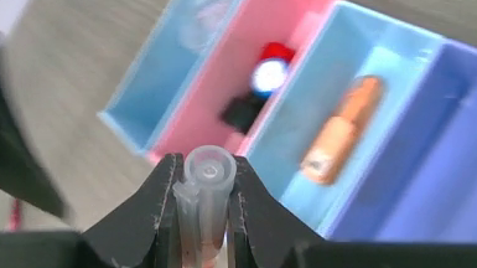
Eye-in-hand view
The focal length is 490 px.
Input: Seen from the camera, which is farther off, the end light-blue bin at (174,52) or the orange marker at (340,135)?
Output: the end light-blue bin
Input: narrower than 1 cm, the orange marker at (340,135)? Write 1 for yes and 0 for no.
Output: 0
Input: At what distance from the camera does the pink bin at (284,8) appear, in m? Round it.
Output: 0.38 m
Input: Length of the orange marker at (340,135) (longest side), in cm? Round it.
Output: 9 cm
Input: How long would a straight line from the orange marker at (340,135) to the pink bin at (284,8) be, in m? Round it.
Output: 0.11 m
